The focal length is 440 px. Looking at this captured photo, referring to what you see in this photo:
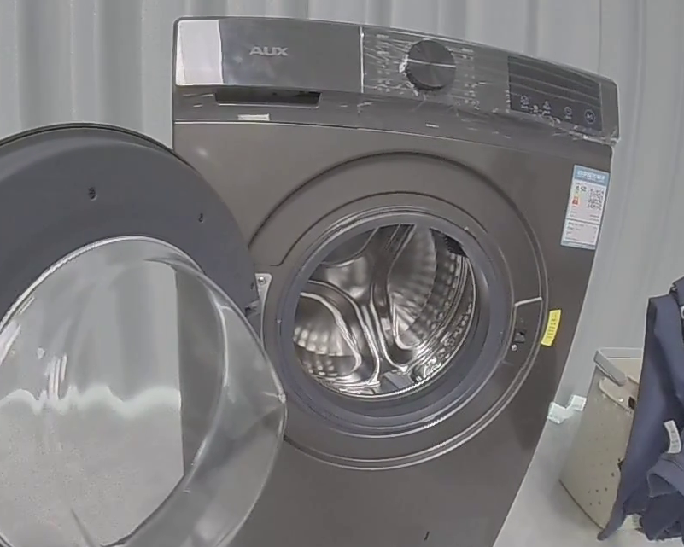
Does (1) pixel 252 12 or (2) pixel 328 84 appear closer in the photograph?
(2) pixel 328 84

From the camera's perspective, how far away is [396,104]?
21.03 inches

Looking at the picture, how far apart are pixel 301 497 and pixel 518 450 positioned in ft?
1.231

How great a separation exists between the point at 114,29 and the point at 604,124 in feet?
3.237

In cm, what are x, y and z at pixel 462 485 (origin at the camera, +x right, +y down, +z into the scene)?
(21.8, 34.9, 70.7)

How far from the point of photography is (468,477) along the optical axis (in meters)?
0.704

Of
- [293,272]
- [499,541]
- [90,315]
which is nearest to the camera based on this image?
[90,315]

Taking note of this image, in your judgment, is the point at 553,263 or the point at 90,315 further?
the point at 553,263

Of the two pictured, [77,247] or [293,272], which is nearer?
[77,247]

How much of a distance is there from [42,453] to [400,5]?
1.191 metres

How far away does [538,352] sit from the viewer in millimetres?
665

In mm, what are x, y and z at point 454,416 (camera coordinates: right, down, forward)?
(180, 213, 670)

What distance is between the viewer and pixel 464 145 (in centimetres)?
56.5

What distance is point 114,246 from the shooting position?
0.993ft

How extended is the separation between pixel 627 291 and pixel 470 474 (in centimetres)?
105.2

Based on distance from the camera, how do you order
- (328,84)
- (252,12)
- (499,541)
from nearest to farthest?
(328,84) < (499,541) < (252,12)

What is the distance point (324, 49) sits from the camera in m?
0.504

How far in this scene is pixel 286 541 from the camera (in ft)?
2.217

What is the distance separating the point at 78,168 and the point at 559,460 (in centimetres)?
132.6

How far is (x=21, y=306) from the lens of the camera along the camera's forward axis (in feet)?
0.755

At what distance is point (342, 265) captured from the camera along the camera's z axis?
2.834 ft

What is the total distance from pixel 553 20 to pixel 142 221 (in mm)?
1313

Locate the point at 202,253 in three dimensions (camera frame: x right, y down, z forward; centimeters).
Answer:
(-13.0, -2.2, 41.0)
